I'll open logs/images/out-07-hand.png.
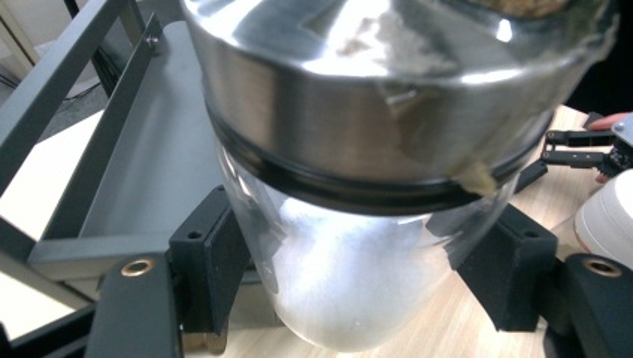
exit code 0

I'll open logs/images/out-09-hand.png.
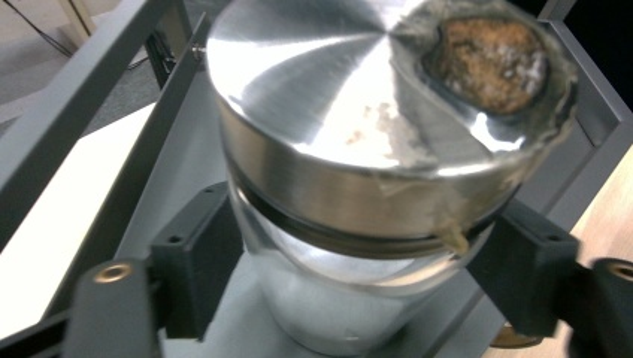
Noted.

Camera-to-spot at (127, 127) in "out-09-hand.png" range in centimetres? around 34.7 centimeters
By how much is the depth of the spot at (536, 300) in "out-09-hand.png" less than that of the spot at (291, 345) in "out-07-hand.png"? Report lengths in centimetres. 15.9 centimeters
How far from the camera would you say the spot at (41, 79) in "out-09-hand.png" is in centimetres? around 161.5 centimeters
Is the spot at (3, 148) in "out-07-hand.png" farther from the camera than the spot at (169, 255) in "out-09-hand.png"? yes
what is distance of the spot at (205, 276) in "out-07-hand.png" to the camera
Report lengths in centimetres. around 7.0 centimeters
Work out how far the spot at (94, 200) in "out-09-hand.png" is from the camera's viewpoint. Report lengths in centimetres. around 29.2 centimeters
